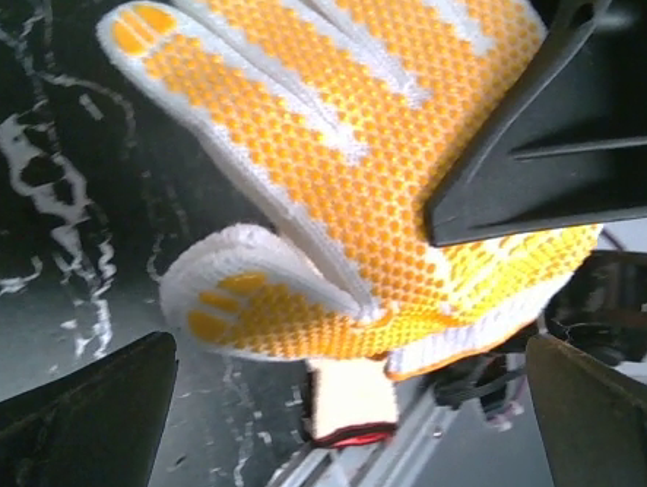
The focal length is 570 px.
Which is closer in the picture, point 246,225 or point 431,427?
point 246,225

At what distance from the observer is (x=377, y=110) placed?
6.46 inches

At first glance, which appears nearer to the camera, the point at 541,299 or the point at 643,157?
the point at 643,157

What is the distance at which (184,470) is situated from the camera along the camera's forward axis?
0.832 ft

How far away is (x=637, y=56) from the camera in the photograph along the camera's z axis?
174mm

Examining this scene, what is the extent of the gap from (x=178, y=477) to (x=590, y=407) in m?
0.200

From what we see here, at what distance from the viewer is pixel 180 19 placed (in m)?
0.160

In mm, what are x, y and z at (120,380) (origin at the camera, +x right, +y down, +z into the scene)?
(-41, 28, 117)

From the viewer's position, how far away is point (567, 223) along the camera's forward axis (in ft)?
0.573

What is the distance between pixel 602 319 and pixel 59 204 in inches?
14.30

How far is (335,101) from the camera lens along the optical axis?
161 mm

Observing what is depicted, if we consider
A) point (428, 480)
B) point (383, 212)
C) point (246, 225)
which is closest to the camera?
point (246, 225)

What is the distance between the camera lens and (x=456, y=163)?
16.7 cm

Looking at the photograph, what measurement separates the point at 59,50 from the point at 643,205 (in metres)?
0.219

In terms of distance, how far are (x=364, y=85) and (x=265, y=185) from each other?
0.136ft

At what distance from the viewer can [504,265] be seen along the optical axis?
0.183 metres

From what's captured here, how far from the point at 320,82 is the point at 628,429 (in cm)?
11.6

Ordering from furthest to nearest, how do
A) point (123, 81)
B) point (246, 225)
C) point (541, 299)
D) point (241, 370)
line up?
point (241, 370) > point (123, 81) > point (541, 299) > point (246, 225)

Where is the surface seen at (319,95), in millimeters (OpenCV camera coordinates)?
(-1, -40, 160)

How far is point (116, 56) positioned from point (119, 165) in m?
0.096

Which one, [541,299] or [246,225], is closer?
[246,225]

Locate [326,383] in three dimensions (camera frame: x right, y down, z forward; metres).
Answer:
(0.002, 0.080, 0.324)

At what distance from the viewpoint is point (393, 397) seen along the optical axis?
36.8cm
